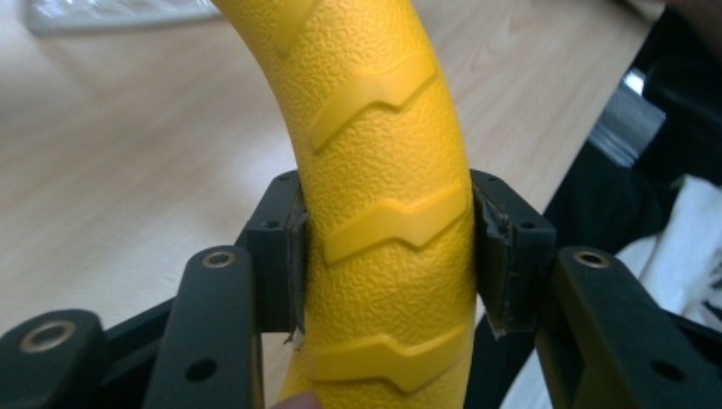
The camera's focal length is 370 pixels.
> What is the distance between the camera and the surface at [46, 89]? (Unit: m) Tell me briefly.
The distance from the camera to the surface at [46, 89] is 0.188 metres.
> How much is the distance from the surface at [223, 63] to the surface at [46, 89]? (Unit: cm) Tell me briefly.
As the crow flies, the surface at [223, 63] to the surface at [46, 89] is 9.0 centimetres.
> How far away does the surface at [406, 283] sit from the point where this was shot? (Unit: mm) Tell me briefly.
From the lens, the surface at [406, 283] is about 76 millimetres away.
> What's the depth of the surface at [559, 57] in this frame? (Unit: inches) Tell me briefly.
From where the picture was taken, the surface at [559, 57] is about 12.8 inches away.
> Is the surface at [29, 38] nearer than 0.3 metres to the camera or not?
yes
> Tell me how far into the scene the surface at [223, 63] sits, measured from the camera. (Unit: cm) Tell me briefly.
The camera is separated from the surface at [223, 63] by 22.6 centimetres.
